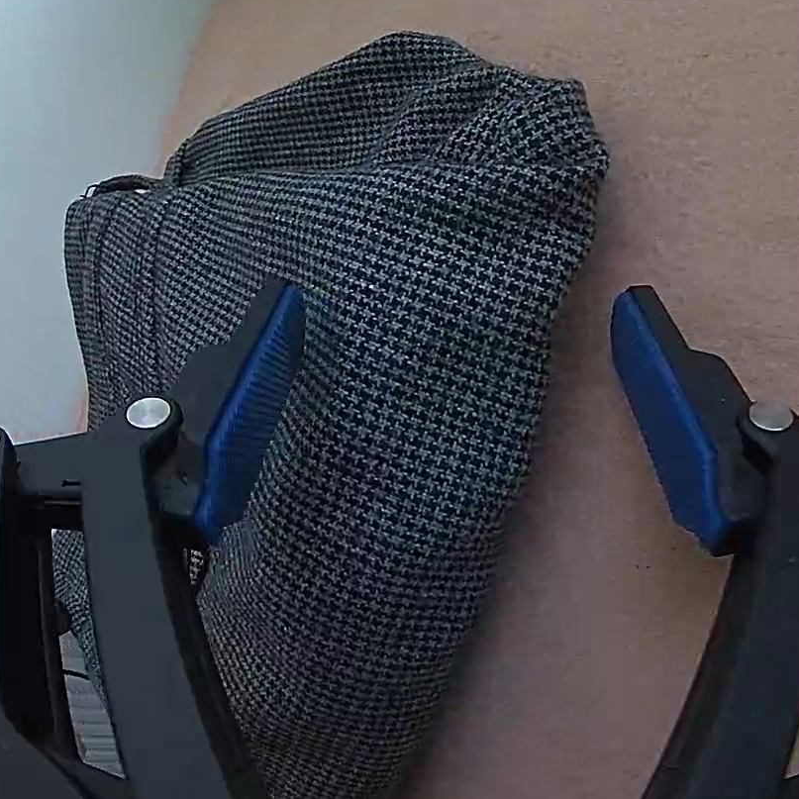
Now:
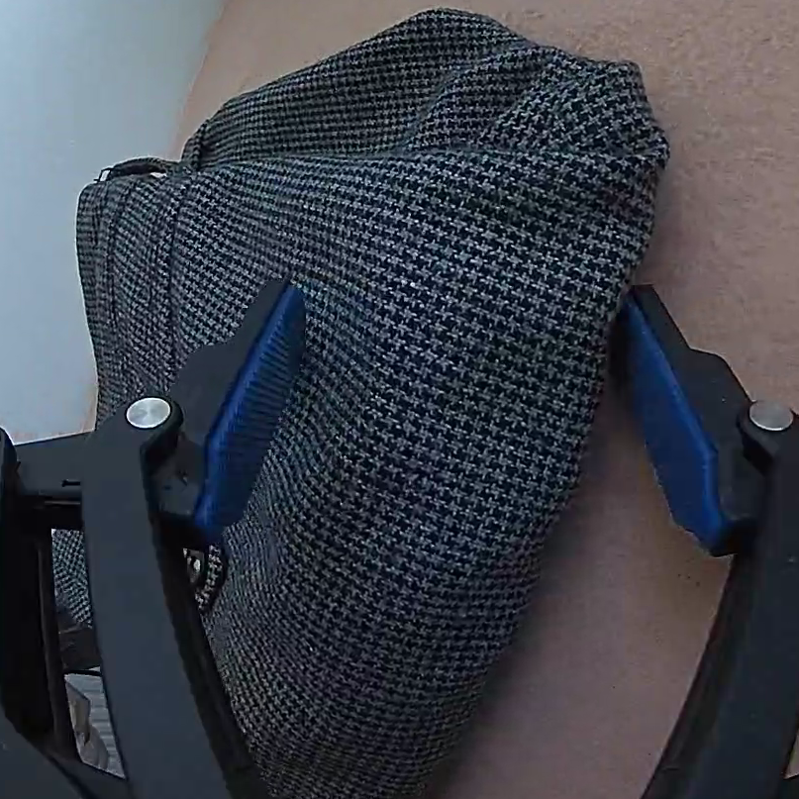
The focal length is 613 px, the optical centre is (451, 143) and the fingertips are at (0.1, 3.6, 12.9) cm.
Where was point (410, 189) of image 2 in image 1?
[369, 200]
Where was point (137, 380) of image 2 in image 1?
[122, 386]
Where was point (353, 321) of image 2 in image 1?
[319, 321]
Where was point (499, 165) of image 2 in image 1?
[449, 178]
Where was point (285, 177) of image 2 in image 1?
[259, 192]
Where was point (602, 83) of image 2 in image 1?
[545, 101]
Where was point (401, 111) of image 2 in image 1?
[368, 129]
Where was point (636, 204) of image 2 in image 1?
[576, 211]
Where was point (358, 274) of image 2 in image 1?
[324, 279]
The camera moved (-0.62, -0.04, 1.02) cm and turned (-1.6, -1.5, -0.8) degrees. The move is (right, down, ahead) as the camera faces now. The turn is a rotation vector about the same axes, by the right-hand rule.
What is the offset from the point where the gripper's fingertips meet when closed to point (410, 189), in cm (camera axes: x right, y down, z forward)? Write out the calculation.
Same point in image 1: (369, 200)
Lens distortion: small
With the camera's turn undone = (369, 200) rotated by (1.6, 1.5, 0.8) degrees = (385, 182)
Parallax in x = 385 − 410 = -25 px
Pixels from centre = 385 − 451 = -66 px
Depth = (focal length × move right − pixels from centre × move ahead) ÷ parallax = (613 × (-0.62) − (-66) × 1.02) ÷ (-25) = (-380.06 − (-67.32)) ÷ (-25) = -312.74 ÷ (-25) = 12.5 cm
Right of the camera = (x − centre x) × depth ÷ focal length = (410 − 451) × 12.5 ÷ 613 = -0.8 cm
Down from the camera = (y − centre y) × depth ÷ focal length = (189 − 143) × 12.5 ÷ 613 = 0.9 cm
From the fingertips = (right, down, depth) − fingertips = (-0.8, 0.9, 12.5) − (0.1, 3.6, 12.9) = (-0.9, -2.7, -0.4) cm
Would the fingertips close on that exact spot? no
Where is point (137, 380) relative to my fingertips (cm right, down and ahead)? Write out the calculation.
Same point in image 1: (122, 386)
Lens distortion: too large to triangulate
Depth ≈ 16.4 cm
Right of the camera ≈ -9.9 cm
Down from the camera ≈ 7.5 cm
From the fingertips = (right, down, depth) − fingertips = (-9.9, 7.5, 16.4) − (0.1, 3.6, 12.9) = (-10.0, 3.9, 3.5) cm
Would the fingertips close on that exact spot? no
